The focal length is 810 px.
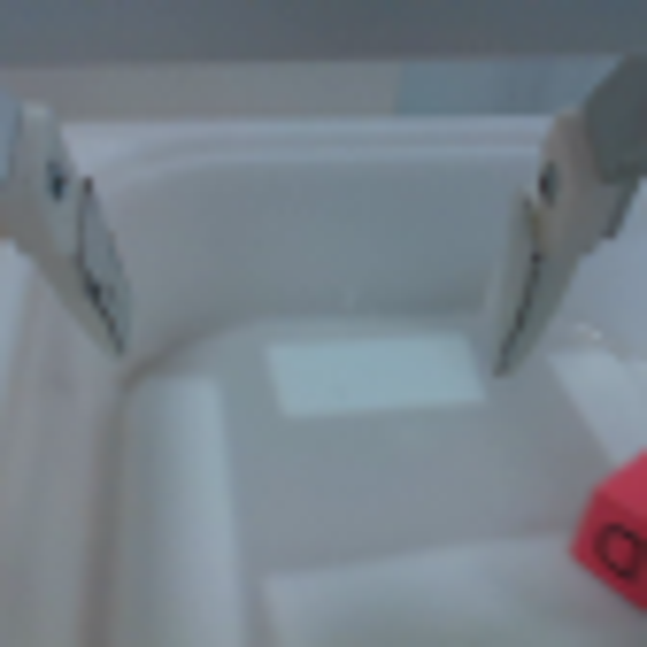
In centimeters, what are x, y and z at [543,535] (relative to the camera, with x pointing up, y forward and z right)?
(-7.8, 30.2, 7.8)

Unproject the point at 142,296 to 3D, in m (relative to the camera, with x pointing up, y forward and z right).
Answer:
(0.012, 0.359, -0.083)

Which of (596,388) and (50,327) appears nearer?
(50,327)

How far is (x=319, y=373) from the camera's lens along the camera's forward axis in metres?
0.369

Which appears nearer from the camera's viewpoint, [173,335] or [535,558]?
[535,558]

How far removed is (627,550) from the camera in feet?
0.908

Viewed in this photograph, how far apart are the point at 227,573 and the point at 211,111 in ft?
1.027

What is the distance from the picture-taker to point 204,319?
381 mm

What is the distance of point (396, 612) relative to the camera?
27.1 cm

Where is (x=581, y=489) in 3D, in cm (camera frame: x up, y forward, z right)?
(-6.5, 32.3, 9.9)

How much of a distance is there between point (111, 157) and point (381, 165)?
4.55 inches

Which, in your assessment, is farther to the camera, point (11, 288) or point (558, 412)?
point (558, 412)

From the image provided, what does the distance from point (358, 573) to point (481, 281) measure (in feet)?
0.575

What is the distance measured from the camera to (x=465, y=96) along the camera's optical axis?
469 mm

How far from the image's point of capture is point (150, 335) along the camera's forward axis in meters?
0.368

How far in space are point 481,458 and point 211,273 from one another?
0.478ft

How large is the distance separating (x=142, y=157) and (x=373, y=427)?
149mm

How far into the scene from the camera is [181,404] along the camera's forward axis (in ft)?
1.143

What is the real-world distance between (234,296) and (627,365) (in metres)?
0.191

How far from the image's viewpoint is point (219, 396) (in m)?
0.353

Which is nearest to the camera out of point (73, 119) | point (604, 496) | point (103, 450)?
point (604, 496)

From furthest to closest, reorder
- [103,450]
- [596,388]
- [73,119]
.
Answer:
1. [73,119]
2. [596,388]
3. [103,450]

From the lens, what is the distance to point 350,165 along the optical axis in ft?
1.177
